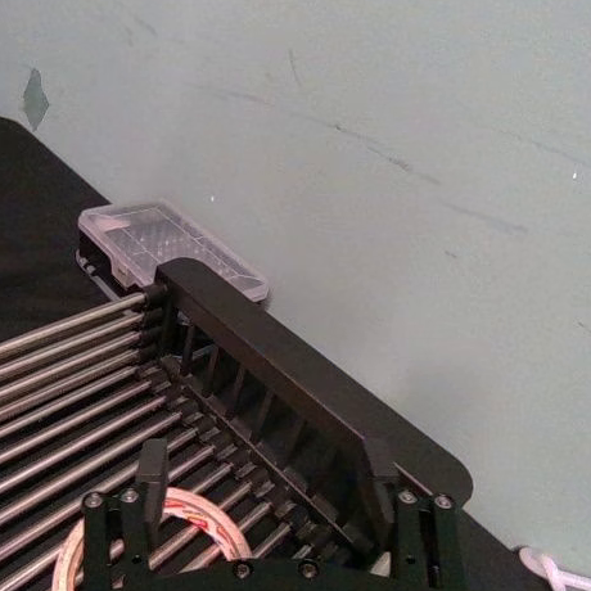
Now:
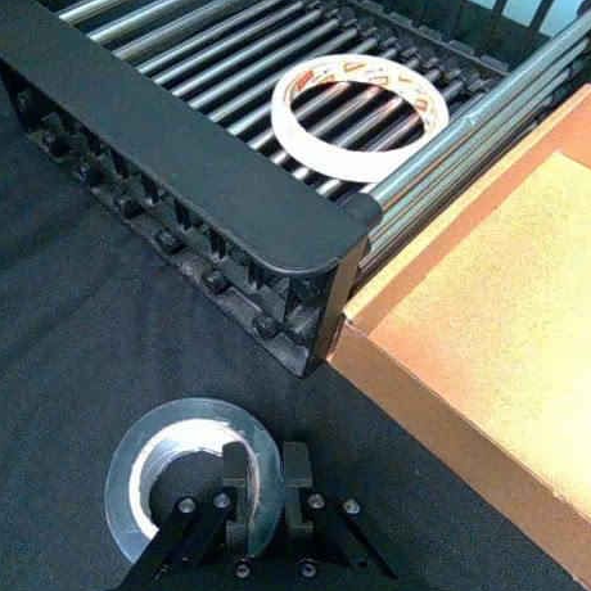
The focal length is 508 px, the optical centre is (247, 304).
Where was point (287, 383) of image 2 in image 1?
out of view
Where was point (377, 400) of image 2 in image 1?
out of view
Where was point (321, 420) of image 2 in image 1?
out of view
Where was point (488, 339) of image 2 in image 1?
out of view
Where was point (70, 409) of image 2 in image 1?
out of view
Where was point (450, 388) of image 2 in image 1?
out of view
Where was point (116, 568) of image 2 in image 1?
out of view
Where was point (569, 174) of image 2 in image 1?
out of view
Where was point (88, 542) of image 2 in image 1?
out of view
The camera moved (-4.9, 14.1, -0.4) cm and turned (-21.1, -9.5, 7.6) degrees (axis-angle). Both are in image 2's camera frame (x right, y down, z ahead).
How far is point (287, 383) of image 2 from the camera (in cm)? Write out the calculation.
Same point in image 1: out of view, so can't triangulate
Depth ~ 20.8 cm
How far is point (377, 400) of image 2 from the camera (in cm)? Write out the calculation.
Same point in image 1: out of view, so can't triangulate
Depth ~ 20.1 cm
